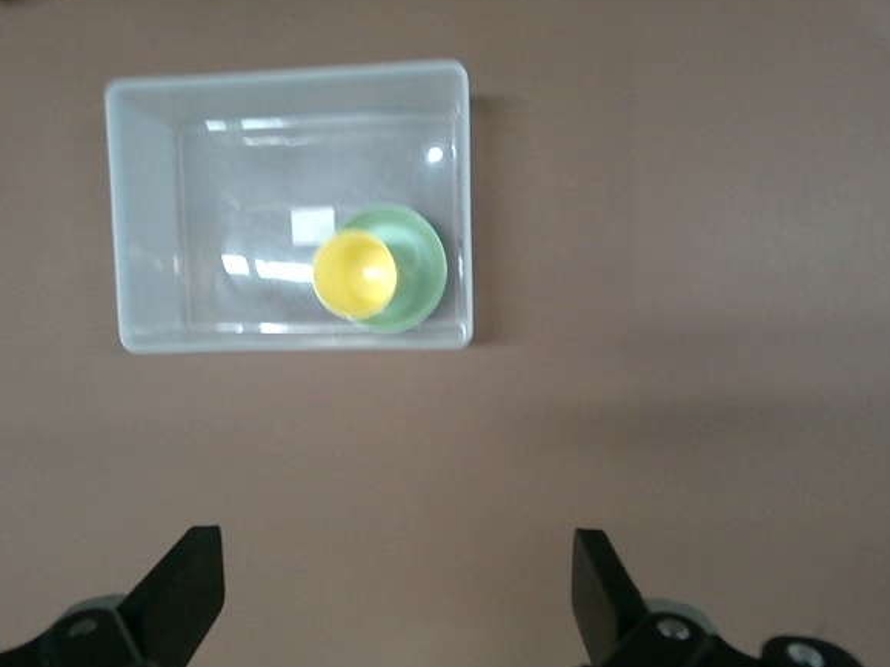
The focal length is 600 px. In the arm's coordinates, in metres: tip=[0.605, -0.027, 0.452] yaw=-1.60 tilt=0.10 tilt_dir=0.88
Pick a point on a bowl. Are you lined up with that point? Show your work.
Bowl: pixel (420, 263)
Where the gripper would land: (461, 387)
Offset right in the image ≈ -0.033 m
Offset up in the image ≈ 0.123 m
Image right, in the arm's axes = (cos(yaw), sin(yaw)) = (cos(-1.60), sin(-1.60)) = (-0.029, -1.000)
Image up, in the arm's axes = (-sin(yaw), cos(yaw)) = (1.000, -0.029)
Move = offset right × image right + offset up × image up = -0.033 × (-0.029, -1.000) + 0.123 × (1.000, -0.029) = (0.124, 0.029) m
New position = tip + move = (0.605, -0.027) + (0.124, 0.029) = (0.729, 0.002) m
Length of the move = √(0.124² + 0.029²) = 0.127 m
Lined up (within 0.02 m)? 0.127 ≥ 0.02, so no
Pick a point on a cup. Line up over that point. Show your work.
Cup: pixel (355, 272)
Where the gripper would land: (461, 387)
Offset right in the image ≈ -0.082 m
Offset up in the image ≈ 0.112 m
Image right, in the arm's axes = (cos(yaw), sin(yaw)) = (cos(-1.60), sin(-1.60)) = (-0.029, -1.000)
Image up, in the arm's axes = (-sin(yaw), cos(yaw)) = (1.000, -0.029)
Move = offset right × image right + offset up × image up = -0.082 × (-0.029, -1.000) + 0.112 × (1.000, -0.029) = (0.114, 0.079) m
New position = tip + move = (0.605, -0.027) + (0.114, 0.079) = (0.719, 0.052) m
Length of the move = √(0.114² + 0.079²) = 0.139 m
Lined up before moving (within 0.02 m)? 0.139 ≥ 0.02, so no
